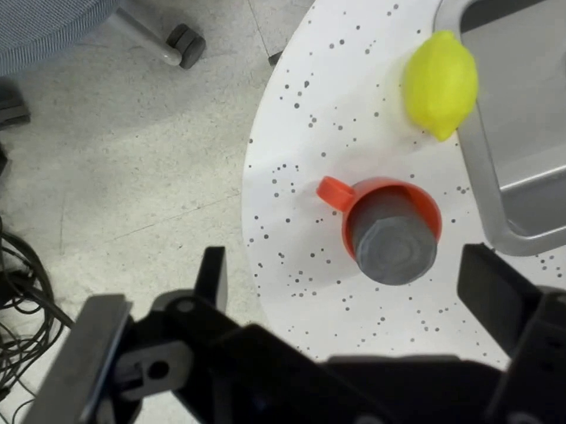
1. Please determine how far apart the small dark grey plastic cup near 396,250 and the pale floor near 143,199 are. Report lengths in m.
0.760 metres
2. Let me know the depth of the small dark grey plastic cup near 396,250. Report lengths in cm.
23.4 centimetres
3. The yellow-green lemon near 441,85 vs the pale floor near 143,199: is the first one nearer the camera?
yes
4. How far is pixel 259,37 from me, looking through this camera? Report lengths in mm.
800 millimetres
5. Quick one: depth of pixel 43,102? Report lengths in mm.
851 millimetres
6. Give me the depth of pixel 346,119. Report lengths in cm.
28.0 centimetres
